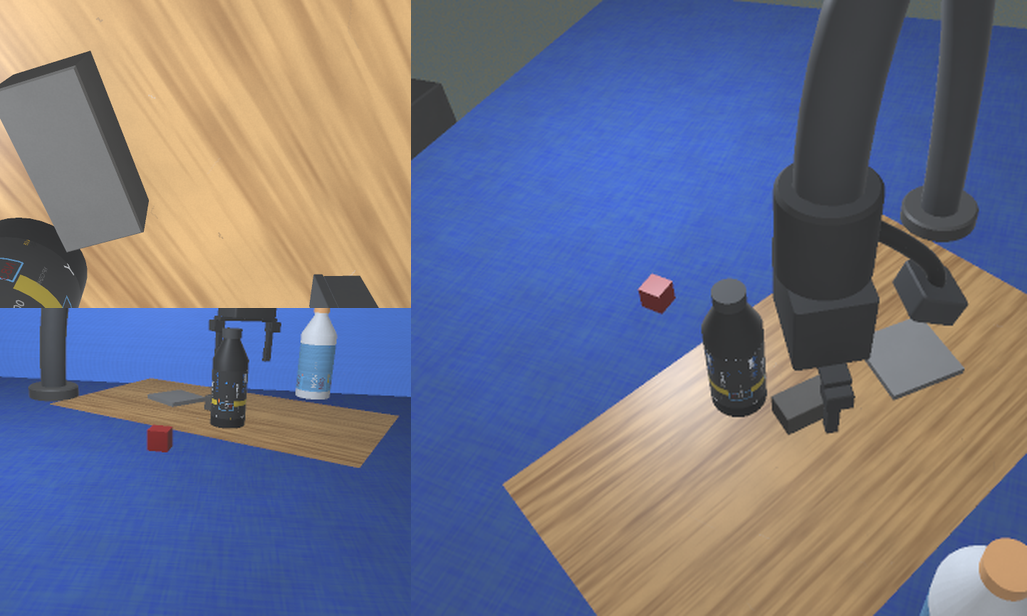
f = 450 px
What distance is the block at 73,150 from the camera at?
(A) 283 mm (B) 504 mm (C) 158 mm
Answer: C
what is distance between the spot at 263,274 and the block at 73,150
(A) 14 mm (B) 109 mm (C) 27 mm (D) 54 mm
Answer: B
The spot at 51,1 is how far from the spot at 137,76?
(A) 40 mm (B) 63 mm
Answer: A
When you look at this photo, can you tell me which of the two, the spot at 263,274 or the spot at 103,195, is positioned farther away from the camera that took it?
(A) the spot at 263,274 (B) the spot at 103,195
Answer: A
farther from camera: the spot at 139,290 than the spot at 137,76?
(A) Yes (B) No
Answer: A
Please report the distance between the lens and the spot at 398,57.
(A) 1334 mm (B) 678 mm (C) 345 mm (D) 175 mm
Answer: D
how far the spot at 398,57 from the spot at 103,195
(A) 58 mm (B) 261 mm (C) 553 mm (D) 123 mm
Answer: D
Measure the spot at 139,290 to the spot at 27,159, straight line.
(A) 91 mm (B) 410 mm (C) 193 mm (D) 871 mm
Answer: A
